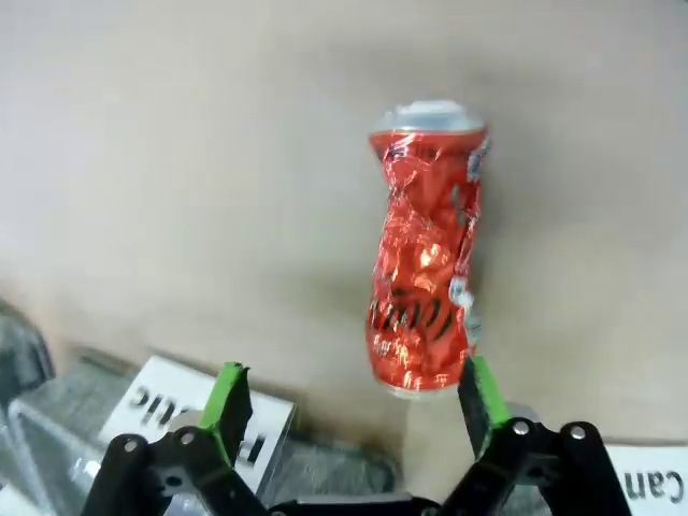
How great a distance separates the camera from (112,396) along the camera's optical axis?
0.234m

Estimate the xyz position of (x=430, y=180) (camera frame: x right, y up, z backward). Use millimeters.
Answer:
(33, 32, -144)

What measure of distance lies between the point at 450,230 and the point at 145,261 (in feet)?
0.624

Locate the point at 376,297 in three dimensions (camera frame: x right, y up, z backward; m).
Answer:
(0.014, -0.014, -0.172)

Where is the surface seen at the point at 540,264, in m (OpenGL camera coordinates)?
(0.104, 0.000, -0.190)

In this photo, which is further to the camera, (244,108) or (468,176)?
(244,108)

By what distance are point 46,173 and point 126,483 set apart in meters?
0.256

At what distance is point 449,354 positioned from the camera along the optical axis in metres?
0.167

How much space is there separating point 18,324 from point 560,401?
18.11 inches

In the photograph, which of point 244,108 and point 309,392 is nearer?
point 244,108

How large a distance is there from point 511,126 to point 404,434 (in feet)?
0.646

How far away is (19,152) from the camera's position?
0.742 ft

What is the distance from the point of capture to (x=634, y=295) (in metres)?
0.184

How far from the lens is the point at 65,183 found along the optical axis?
0.226 metres

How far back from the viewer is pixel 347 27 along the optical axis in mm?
169

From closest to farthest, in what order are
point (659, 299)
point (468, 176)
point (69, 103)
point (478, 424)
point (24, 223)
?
point (478, 424)
point (468, 176)
point (659, 299)
point (69, 103)
point (24, 223)

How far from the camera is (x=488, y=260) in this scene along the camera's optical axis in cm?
19.5

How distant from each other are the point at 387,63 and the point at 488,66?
0.050 metres

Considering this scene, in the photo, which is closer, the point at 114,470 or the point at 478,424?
the point at 114,470

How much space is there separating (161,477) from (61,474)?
309 millimetres

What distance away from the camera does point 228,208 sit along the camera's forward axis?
0.211 metres

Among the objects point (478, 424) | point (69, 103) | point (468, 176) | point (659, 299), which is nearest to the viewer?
point (478, 424)

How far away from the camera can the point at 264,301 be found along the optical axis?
8.89 inches
